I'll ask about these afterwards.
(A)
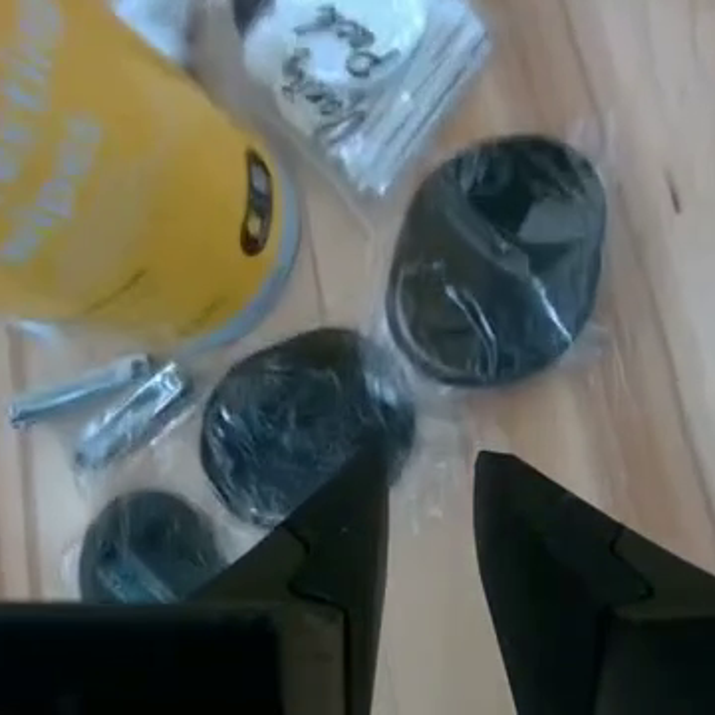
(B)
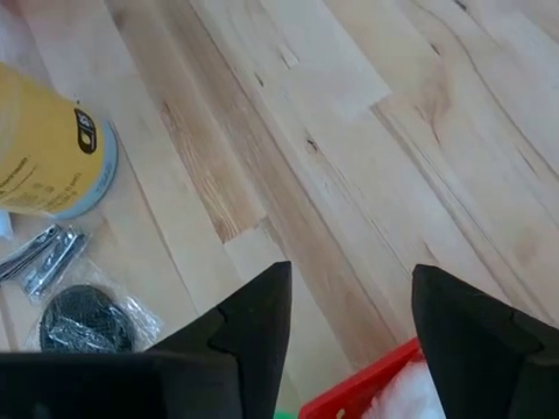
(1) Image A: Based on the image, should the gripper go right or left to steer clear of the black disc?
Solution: left
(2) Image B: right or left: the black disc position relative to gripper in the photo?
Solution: left
